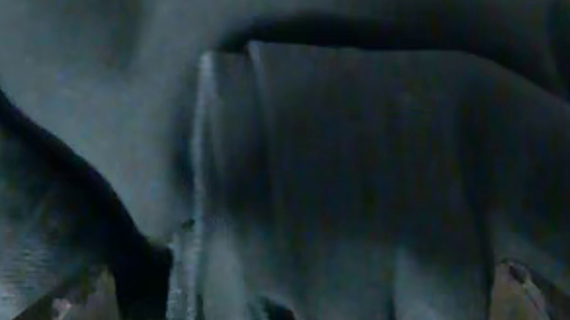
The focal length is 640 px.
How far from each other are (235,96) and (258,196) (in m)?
0.017

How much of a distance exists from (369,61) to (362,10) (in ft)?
0.039

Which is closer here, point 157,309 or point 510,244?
point 510,244

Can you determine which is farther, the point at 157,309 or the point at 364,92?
the point at 157,309

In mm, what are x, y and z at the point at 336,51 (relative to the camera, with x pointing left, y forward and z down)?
(-9, 110, -19)

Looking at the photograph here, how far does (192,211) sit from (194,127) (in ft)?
0.054

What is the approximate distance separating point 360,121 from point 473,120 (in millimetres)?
20

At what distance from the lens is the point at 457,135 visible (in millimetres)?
109

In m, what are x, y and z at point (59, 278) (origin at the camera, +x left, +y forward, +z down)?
(0.044, 0.128, 0.023)

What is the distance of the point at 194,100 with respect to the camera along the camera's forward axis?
0.115 m

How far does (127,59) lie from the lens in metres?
0.120

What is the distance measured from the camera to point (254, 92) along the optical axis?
0.109 meters

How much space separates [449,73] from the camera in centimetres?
11.0

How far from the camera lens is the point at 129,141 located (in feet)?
0.398

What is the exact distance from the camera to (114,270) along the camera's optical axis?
0.428ft

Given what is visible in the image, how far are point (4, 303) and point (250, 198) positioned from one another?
0.056m

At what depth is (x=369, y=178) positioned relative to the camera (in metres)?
0.109

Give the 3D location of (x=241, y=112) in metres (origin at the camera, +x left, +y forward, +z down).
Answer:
(0.007, 0.109, -0.008)

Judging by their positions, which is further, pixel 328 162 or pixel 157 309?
pixel 157 309

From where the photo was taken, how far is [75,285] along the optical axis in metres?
0.086

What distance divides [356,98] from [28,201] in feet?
0.217
